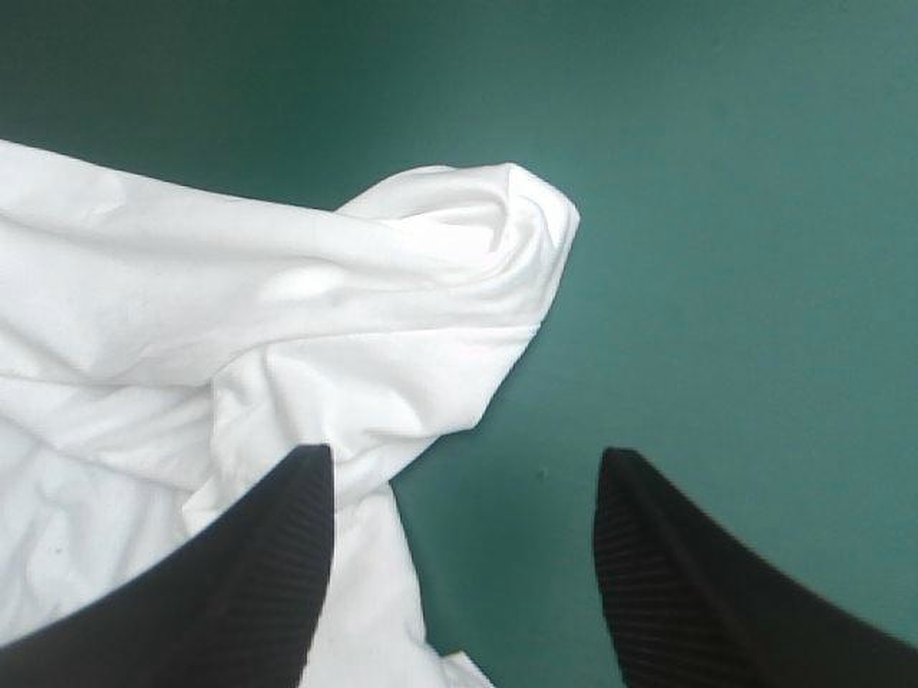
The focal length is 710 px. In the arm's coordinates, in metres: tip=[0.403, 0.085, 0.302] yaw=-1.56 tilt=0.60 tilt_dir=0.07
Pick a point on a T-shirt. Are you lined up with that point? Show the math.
T-shirt: pixel (332, 330)
Going straight down, the gripper lands at: (475, 485)
Gap right in the picture ≈ -0.064 m
Gap up in the picture ≈ 0.066 m
Picture right, in the arm's axes = (cos(yaw), sin(yaw)) = (cos(-1.56), sin(-1.56)) = (0.011, -1.000)
Picture up, in the arm's axes = (-sin(yaw), cos(yaw)) = (1.000, 0.011)
Move = gap right · picture right + gap up · picture up = -0.064 · (0.011, -1.000) + 0.066 · (1.000, 0.011) = (0.065, 0.065) m
Target = tip + move = (0.403, 0.085) + (0.065, 0.065) = (0.468, 0.150) m
Length of the move = √(0.065² + 0.065²) = 0.092 m
Lined up (within 0.02 m)? 0.092 ≥ 0.02, so no
